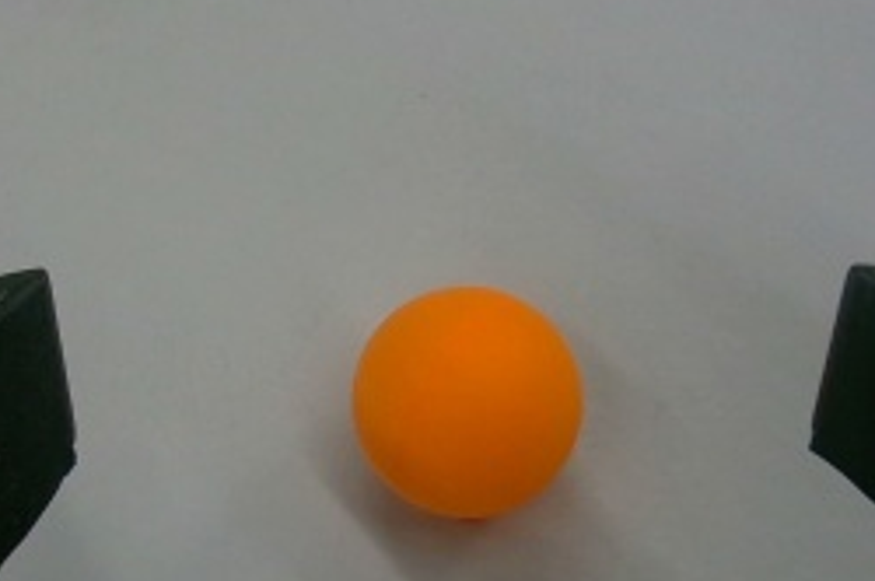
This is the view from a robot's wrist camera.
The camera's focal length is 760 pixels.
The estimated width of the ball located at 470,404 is 3.8cm.
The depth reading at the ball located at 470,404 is 12.2cm.
